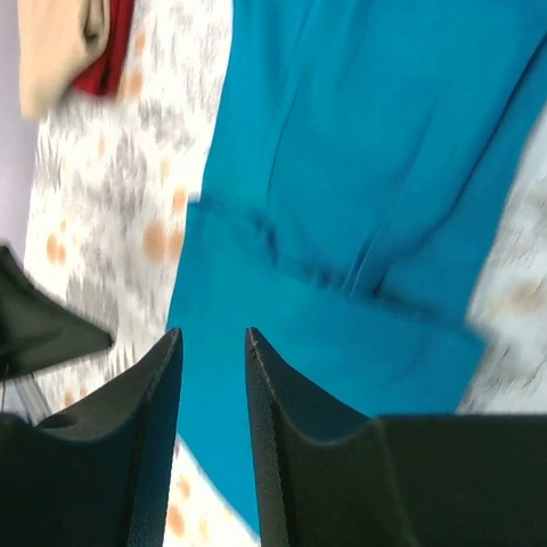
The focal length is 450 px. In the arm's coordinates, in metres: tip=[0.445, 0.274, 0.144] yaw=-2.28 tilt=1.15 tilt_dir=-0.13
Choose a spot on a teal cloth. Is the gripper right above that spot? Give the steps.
Teal cloth: pixel (374, 120)
Spot straight below the gripper: (396, 316)
Offset right in the picture ≈ -0.011 m
Offset up in the picture ≈ 0.101 m
Picture right, in the arm's axes = (cos(yaw), sin(yaw)) = (cos(-2.28), sin(-2.28)) = (-0.651, -0.759)
Picture up, in the arm's axes = (-sin(yaw), cos(yaw)) = (0.759, -0.651)
Move = offset right * picture right + offset up * picture up = -0.011 * (-0.651, -0.759) + 0.101 * (0.759, -0.651) = (0.084, -0.057) m
Target = tip + move = (0.445, 0.274) + (0.084, -0.057) = (0.529, 0.217) m
Distance to move = sqrt(0.084^2 + (-0.057)^2) = 0.102 m
Lined up (within 0.02 m)? 0.102 >= 0.02, so no
